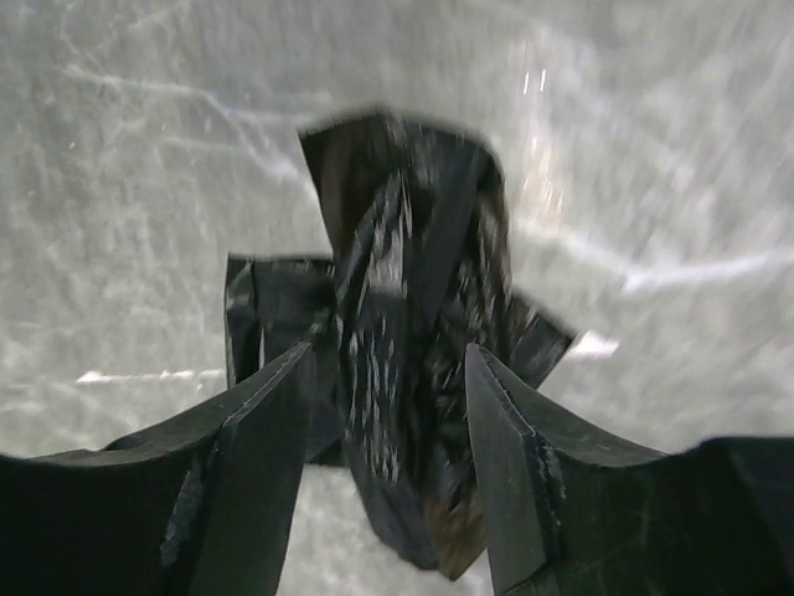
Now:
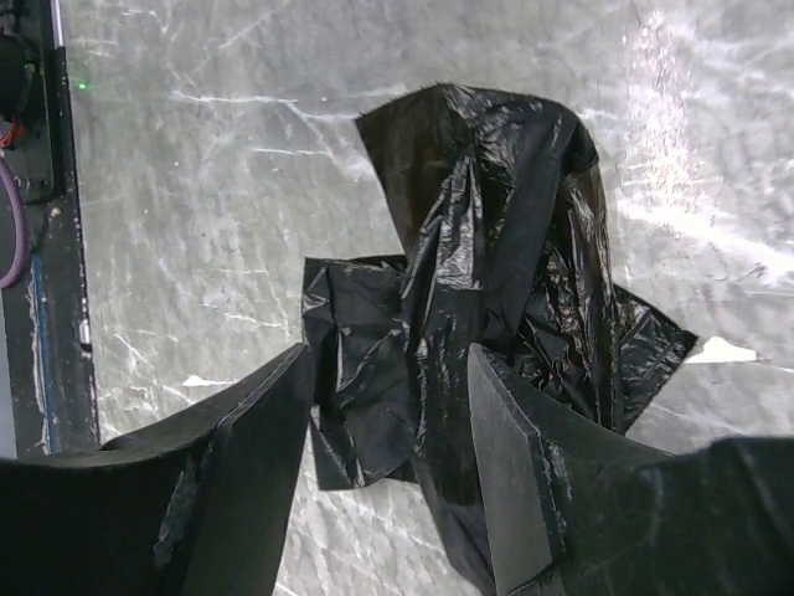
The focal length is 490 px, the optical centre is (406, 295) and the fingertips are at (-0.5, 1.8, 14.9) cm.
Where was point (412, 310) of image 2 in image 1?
[346, 309]
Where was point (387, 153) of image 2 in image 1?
[325, 163]
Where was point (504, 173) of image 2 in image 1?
[431, 191]
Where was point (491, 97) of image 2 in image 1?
[423, 125]
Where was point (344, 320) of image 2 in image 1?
[267, 316]
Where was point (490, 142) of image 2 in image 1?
[420, 162]
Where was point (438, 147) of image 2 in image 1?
[371, 161]
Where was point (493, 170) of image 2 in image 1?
[421, 188]
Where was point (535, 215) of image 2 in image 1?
[454, 229]
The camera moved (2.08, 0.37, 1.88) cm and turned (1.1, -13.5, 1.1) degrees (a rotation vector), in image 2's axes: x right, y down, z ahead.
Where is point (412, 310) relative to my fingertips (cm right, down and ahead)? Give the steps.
In image 1: (346, 309)
Lens distortion: small
With the camera's turn undone = (346, 309) rotated by (-1.1, 13.5, -1.1) degrees = (462, 318)
Shift in x = 462 - 412 = 50 px
Pixels from centre = 462 - 406 = 56 px
Depth = (focal length * move right - pixels from centre * move ahead) / shift = (490 * 2.08 - 56 * 1.88) / 50 = (1019.2 - 105.28) / 50 = 913.92 / 50 = 18.3 cm
Right of the camera = (x - centre x) * depth / focal length = (412 - 406) * 18.3 / 490 = 0.2 cm
Down from the camera = (y - centre y) * depth / focal length = (310 - 295) * 18.3 / 490 = 0.6 cm
From the fingertips = (right, down, depth) - fingertips = (0.2, 0.6, 18.3) - (-0.5, 1.8, 14.9) = (0.7, -1.2, 3.4) cm
Between the fingers? no
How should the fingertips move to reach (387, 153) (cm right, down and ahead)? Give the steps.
In image 1: (325, 163)
Lens distortion: small
With the camera's turn undone = (325, 163) rotated by (-1.1, 13.5, -1.1) degrees = (439, 175)
Shift in x = 439 - 387 = 52 px
Pixels from centre = 439 - 406 = 33 px
Depth = (focal length * move right - pixels from centre * move ahead) / shift = (490 * 2.08 - 33 * 1.88) / 52 = (1019.2 - 62.04) / 52 = 957.16 / 52 = 18.4 cm
Right of the camera = (x - centre x) * depth / focal length = (387 - 406) * 18.4 / 490 = -0.7 cm
Down from the camera = (y - centre y) * depth / focal length = (153 - 295) * 18.4 / 490 = -5.3 cm
From the fingertips = (right, down, depth) - fingertips = (-0.7, -5.3, 18.4) - (-0.5, 1.8, 14.9) = (-0.2, -7.1, 3.5) cm
Between the fingers? no
